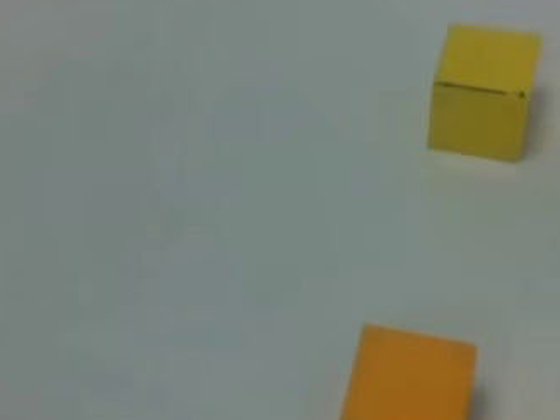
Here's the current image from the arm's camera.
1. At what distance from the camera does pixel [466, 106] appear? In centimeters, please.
I'd say 45 centimeters.
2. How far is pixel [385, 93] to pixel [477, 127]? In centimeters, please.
Roughly 6 centimeters.
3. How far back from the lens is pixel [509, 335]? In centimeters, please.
It's about 41 centimeters away.
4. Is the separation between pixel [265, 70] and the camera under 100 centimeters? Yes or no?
yes
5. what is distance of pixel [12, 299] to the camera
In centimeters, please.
43 centimeters or so.
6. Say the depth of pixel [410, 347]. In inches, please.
Looks like 14 inches.
